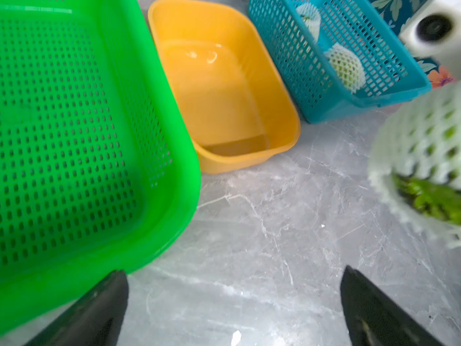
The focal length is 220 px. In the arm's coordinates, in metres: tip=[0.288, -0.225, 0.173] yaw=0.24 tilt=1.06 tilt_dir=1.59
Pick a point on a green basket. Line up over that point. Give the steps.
Green basket: at (66, 174)
Going straight down, the gripper lands at: (180, 292)
Offset right in the picture ≈ -0.130 m
Offset up in the picture ≈ 0.098 m
Picture right, in the arm's axes = (cos(yaw), sin(yaw)) = (cos(0.24), sin(0.24)) = (0.971, 0.238)
Picture up, in the arm's axes = (-sin(yaw), cos(yaw)) = (-0.238, 0.971)
Move = offset right · picture right + offset up · picture up = -0.130 · (0.971, 0.238) + 0.098 · (-0.238, 0.971) = (-0.150, 0.064) m
Goal = tip + move = (0.288, -0.225) + (-0.150, 0.064) = (0.138, -0.161) m
Length of the move = √((-0.150)² + 0.064²) = 0.163 m
Lined up before the move (within 0.02 m)? 0.163 ≥ 0.02, so no
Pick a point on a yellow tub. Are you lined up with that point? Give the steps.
Yellow tub: at (237, 107)
Going straight down, the gripper lands at: (180, 292)
Offset right in the picture ≈ 0.055 m
Offset up in the picture ≈ 0.239 m
Picture right, in the arm's axes = (cos(yaw), sin(yaw)) = (cos(0.24), sin(0.24)) = (0.971, 0.238)
Picture up, in the arm's axes = (-sin(yaw), cos(yaw)) = (-0.238, 0.971)
Move = offset right · picture right + offset up · picture up = 0.055 · (0.971, 0.238) + 0.239 · (-0.238, 0.971) = (-0.003, 0.245) m
Goal = tip + move = (0.288, -0.225) + (-0.003, 0.245) = (0.285, 0.020) m
Length of the move = √((-0.003)² + 0.245²) = 0.245 m
Lined up (within 0.02 m)? 0.245 ≥ 0.02, so no
